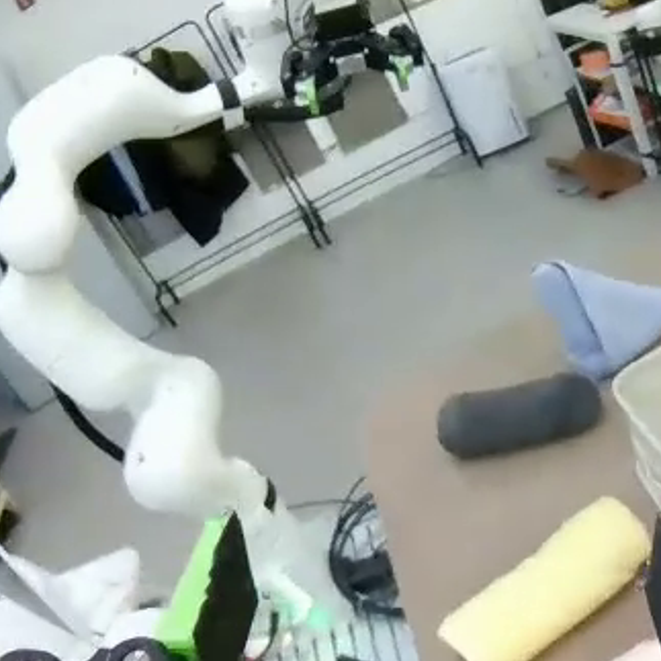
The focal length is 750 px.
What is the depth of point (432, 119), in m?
4.349
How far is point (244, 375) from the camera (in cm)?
334.8
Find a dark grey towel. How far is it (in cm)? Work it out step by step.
Position in the image: (549, 410)
Opposite edges: (439, 432), (600, 399)
Apparent size = sqrt((600 - 439)^2 + (432 - 399)^2) = 164 px
Actual size ≈ 20.7 cm
Depth = focal length * actual size / apparent size = 750 * 20.7 / 164 = 94.7 cm
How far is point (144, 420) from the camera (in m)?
0.874
